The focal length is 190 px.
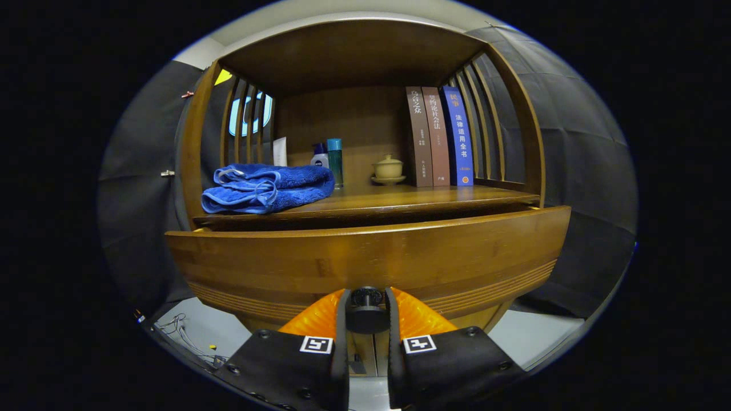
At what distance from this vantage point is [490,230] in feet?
0.442

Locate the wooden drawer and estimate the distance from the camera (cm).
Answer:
[365,260], 13.5 cm

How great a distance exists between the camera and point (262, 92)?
36.7 cm

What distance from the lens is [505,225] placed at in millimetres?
134

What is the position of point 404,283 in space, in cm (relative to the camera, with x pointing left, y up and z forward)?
(-2.8, -6.6, 14.0)

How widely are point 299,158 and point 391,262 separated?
1.644 feet

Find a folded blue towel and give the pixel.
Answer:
[268,188]

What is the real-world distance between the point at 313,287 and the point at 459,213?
168mm

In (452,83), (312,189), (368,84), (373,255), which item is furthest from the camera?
(368,84)

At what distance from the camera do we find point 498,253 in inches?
5.47

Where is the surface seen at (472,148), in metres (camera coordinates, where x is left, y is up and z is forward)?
(-0.233, 0.170, 0.357)

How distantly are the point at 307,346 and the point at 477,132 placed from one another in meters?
0.483

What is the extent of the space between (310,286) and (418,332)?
9.9cm

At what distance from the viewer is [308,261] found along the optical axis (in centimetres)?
13.5

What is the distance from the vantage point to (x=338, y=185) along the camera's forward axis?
1.536 ft

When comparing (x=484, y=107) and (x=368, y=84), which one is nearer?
(x=484, y=107)

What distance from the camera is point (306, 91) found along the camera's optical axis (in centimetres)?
45.2

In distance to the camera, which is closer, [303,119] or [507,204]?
[507,204]

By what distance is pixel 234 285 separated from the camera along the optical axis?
14.0cm

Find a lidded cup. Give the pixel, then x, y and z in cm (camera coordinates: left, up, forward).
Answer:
(388, 169), at (-4.6, 12.0, 44.0)
